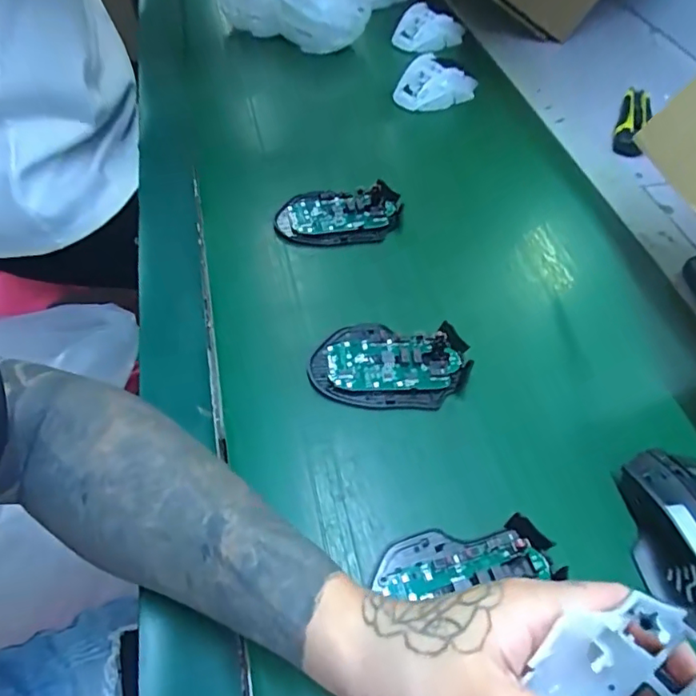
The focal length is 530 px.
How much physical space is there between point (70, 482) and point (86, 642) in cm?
23.9

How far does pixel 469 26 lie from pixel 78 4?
501 mm

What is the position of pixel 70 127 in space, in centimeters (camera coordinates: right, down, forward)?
(-35.0, -27.7, 68.9)

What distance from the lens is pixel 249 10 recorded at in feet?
2.359

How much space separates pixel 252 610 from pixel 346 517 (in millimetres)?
98

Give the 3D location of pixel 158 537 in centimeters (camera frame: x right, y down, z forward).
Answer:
(-9.2, 9.3, 25.9)

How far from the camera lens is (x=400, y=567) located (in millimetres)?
310

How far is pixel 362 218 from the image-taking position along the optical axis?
1.640ft

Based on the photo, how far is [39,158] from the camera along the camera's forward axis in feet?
2.355

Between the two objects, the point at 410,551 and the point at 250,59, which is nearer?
the point at 410,551

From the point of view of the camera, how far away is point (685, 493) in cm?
31.4

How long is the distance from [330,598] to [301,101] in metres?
0.735

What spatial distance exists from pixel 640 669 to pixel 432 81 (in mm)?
620

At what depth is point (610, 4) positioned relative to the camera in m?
0.791

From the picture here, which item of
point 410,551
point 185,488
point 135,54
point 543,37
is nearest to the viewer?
point 185,488

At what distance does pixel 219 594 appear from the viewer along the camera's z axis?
0.249 m

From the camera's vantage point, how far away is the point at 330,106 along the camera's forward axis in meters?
0.736

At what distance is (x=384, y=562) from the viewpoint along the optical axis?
311 mm

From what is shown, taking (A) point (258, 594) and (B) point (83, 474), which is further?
(B) point (83, 474)

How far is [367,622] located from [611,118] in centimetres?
66.5

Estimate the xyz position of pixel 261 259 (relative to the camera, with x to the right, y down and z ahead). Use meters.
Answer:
(-0.081, -0.082, 0.503)

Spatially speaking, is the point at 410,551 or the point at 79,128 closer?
the point at 410,551

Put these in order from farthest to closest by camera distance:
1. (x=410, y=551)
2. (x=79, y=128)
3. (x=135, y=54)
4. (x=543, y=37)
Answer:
(x=135, y=54) → (x=543, y=37) → (x=79, y=128) → (x=410, y=551)
